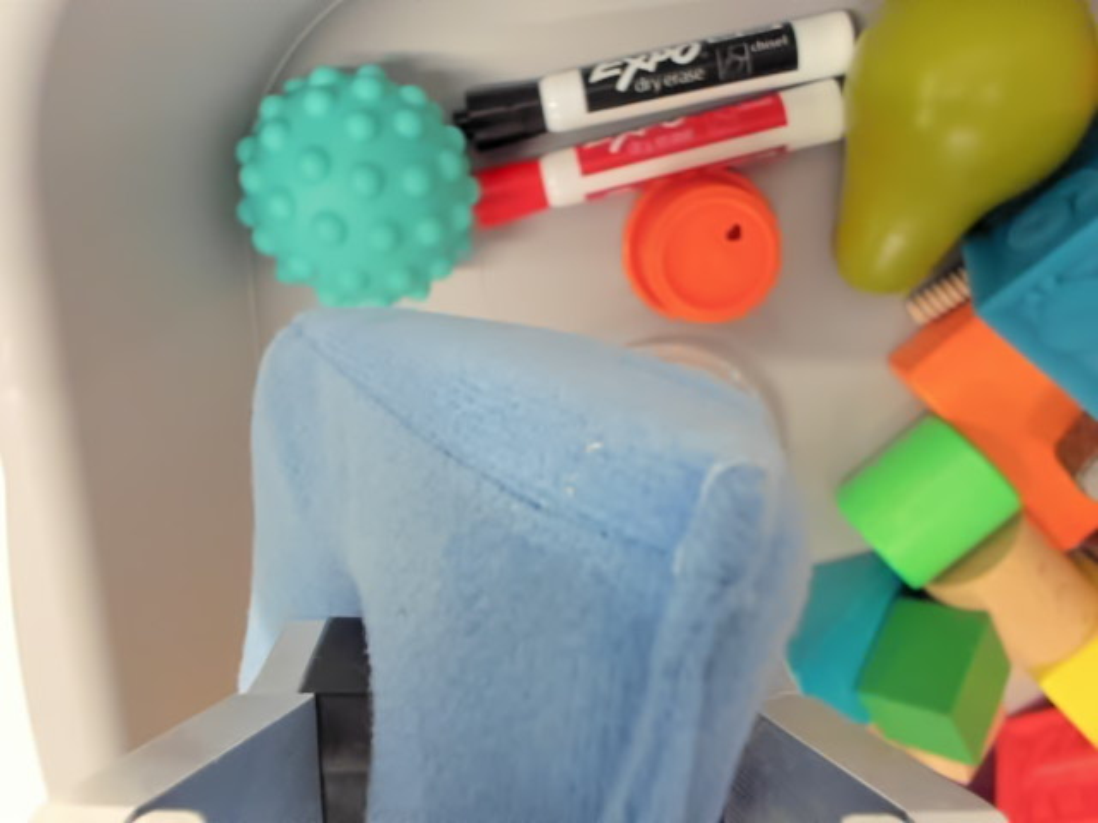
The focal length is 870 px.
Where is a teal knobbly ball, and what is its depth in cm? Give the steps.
Position in the image: (361, 187)
Edges: (241, 190), (475, 181)
Apparent size = sqrt((475 - 241)**2 + (190 - 181)**2) = 234 px
Physical size ~ 6.3 cm
Distance from the camera = focal length * physical size / apparent size = 870 * 6.3 / 234 = 23.4 cm
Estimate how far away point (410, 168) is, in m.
0.230
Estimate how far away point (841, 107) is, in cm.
26.5
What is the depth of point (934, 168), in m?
0.238
